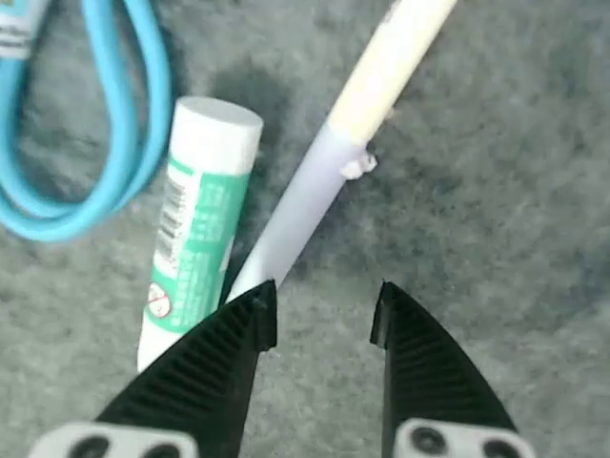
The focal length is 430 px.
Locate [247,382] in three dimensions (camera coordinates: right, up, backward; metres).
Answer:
(-0.016, -0.037, -0.105)

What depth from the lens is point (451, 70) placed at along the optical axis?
0.357 feet

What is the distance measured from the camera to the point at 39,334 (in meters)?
0.146

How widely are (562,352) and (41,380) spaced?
7.15 inches

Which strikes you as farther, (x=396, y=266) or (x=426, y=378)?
(x=396, y=266)

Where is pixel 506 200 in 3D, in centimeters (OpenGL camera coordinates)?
(5.5, 0.8, -12.2)

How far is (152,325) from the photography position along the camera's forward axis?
124 millimetres

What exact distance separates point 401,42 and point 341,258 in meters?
0.062

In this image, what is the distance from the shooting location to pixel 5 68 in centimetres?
10.9

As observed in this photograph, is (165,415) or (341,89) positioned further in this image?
(341,89)

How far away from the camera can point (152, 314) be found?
0.122 metres

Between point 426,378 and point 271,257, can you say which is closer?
point 426,378

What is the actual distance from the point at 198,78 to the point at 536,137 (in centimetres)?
9.0

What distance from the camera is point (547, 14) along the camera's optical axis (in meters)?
0.103

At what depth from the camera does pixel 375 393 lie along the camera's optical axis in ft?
0.502

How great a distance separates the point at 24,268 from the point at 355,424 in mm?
124

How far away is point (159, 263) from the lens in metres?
0.116

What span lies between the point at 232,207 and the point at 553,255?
9.5 cm

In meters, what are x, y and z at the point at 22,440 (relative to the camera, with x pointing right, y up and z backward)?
(-0.116, -0.084, -0.169)

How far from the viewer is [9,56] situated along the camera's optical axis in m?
0.107

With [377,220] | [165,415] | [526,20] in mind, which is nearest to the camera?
[165,415]

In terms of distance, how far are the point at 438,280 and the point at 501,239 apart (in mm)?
22

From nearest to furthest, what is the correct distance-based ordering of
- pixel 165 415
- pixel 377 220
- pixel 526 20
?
pixel 165 415
pixel 526 20
pixel 377 220
